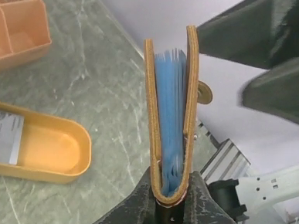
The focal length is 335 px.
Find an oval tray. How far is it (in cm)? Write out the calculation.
Location: (49, 154)
Endpoints: (18, 178), (29, 110)
Span in pixels = sqrt((29 - 18)^2 + (178 - 110)^2) = 69 px
True span ≈ 11.0 cm
Distance = focal length * true span / span in pixels = 335 * 11.0 / 69 = 53.4 cm
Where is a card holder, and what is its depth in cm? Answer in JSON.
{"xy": [173, 123], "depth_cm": 11.4}
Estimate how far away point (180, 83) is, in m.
0.123
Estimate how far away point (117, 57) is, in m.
0.776
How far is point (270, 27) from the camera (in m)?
0.203
